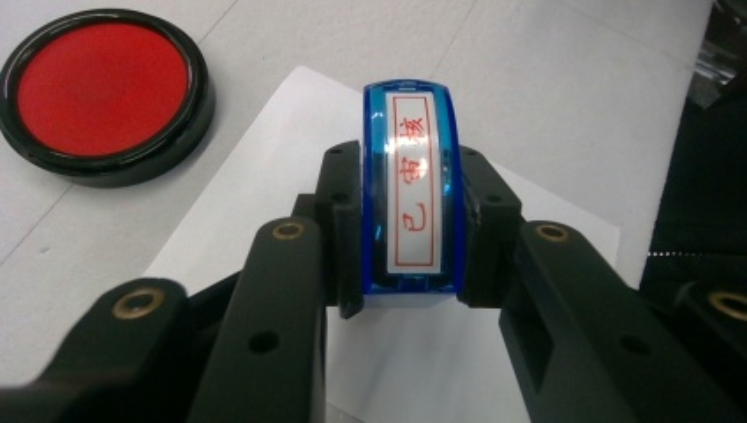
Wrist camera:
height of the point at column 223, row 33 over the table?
~0 millimeters
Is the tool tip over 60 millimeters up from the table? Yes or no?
no
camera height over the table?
~133 millimeters
